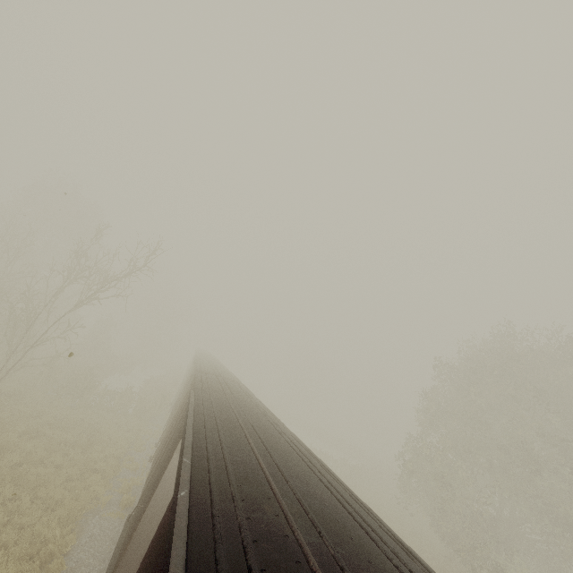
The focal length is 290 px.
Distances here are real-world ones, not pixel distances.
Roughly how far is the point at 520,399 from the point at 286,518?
21554 mm

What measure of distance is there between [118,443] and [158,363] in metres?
34.0

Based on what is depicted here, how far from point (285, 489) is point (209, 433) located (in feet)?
6.46

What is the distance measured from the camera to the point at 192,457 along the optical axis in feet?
12.8

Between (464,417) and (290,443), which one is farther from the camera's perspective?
(464,417)

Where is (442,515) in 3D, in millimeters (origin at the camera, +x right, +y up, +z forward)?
(10753, -15744, 19719)

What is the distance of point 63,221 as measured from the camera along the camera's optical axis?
3366cm

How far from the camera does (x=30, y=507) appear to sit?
8953 mm

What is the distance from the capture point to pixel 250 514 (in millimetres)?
2891

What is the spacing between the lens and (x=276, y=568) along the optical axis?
7.31 ft

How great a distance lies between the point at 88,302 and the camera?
15.0 m

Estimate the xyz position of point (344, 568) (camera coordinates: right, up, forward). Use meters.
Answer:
(0.49, -2.38, 2.41)

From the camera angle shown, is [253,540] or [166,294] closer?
[253,540]

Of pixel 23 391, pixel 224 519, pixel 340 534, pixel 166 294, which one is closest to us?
pixel 224 519

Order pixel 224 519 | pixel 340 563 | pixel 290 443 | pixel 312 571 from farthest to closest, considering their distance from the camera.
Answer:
pixel 290 443 → pixel 224 519 → pixel 340 563 → pixel 312 571

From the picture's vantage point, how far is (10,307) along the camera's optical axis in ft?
42.9

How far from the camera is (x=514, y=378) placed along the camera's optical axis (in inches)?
750

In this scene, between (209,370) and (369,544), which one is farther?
(209,370)

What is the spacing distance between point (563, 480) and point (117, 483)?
75.7 feet
